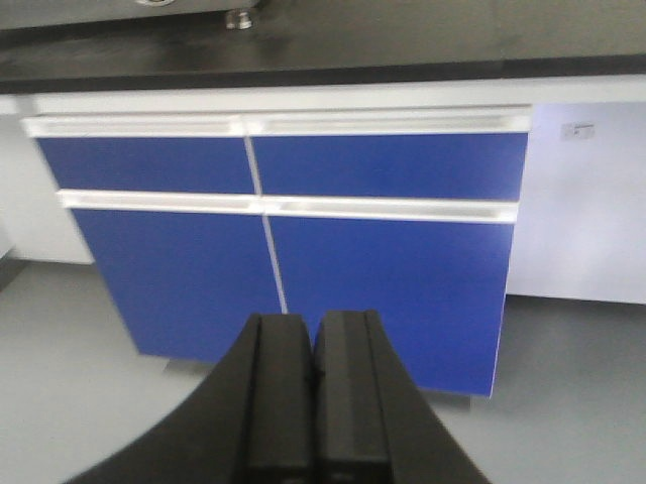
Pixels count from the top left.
(1) Please report the distance between the lens and the surface at (x=562, y=121). [inches] Number only.
Solution: 38.1
(2) Estimate the distance from the camera to the surface at (x=399, y=463). [inches] Number only.
Solution: 2.7
(3) Work out how much farther the surface at (x=601, y=435) lies from the camera than the surface at (x=222, y=31) does. [inches] Number only.
Solution: 5.8
(4) what depth is the surface at (x=128, y=25) at
[inches] Number only.
Solution: 35.8
